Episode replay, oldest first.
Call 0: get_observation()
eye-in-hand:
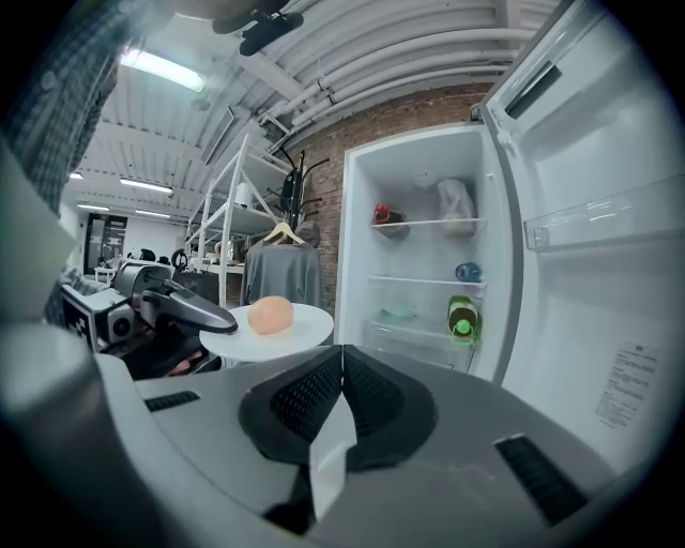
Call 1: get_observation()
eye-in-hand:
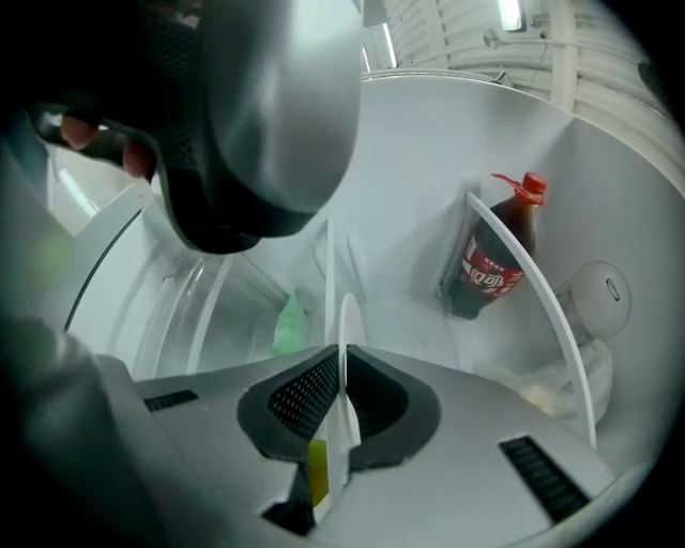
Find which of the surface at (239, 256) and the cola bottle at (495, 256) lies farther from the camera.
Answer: I'd go with the surface at (239, 256).
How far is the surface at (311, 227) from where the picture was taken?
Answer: Close to 9.1 inches.
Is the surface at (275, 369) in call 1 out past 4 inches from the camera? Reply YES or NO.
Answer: NO
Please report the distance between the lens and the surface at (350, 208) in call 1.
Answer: About 8.2 inches from the camera.
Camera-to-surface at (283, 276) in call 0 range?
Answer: Close to 30.3 inches.
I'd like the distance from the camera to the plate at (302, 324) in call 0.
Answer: Looks like 7.3 inches.
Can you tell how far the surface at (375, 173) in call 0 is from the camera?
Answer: Maybe 23.1 inches.
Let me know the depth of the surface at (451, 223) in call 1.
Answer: 9.0 inches from the camera.
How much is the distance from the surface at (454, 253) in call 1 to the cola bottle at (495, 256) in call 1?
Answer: Roughly 4.2 inches.
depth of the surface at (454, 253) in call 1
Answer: The camera is 10.8 inches from the surface at (454, 253) in call 1.
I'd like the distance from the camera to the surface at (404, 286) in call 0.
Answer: About 32.1 inches.
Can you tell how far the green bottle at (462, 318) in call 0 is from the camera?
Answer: Roughly 16.2 inches from the viewpoint.
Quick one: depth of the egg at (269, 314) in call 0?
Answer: Roughly 6.3 inches.
